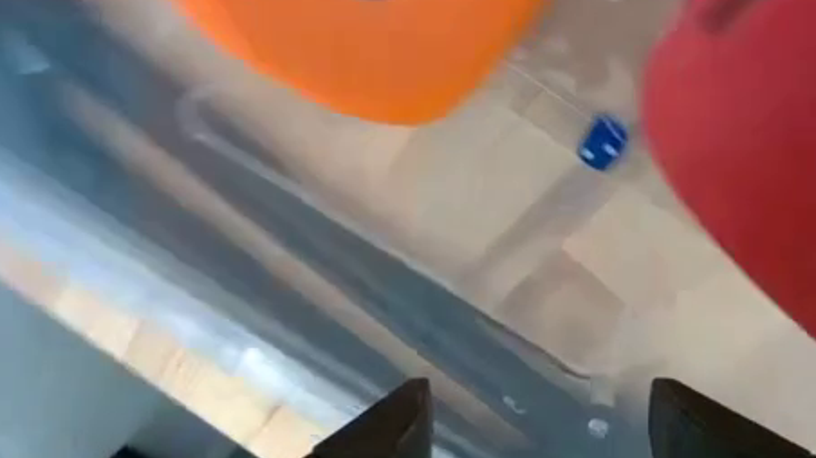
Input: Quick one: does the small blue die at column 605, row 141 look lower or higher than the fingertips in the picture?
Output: higher
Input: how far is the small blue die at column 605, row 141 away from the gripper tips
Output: approx. 138 millimeters
